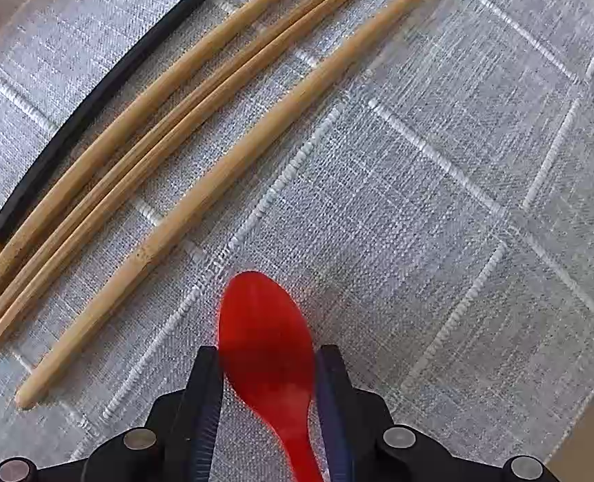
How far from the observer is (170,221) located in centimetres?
12.6

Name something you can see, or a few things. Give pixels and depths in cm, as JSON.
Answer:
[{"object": "red plastic spoon", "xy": [268, 352], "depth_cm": 11.2}, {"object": "black chopstick", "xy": [140, 51], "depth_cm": 12.8}]

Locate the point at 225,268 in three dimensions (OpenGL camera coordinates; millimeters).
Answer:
(-21, -8, -127)

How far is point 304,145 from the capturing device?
130 mm

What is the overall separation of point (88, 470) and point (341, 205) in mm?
99

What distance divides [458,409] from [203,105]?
0.128 meters

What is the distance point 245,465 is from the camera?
0.122 meters

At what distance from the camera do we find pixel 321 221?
0.422 feet

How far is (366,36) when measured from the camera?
0.431 feet

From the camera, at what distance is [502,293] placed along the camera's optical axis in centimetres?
12.7

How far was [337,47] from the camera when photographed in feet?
0.437

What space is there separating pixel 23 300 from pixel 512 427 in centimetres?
17.3

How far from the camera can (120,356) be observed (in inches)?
4.90

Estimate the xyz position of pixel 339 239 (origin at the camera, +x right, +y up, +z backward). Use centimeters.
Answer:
(1.3, 0.0, -12.9)

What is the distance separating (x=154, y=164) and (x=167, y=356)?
0.061 metres
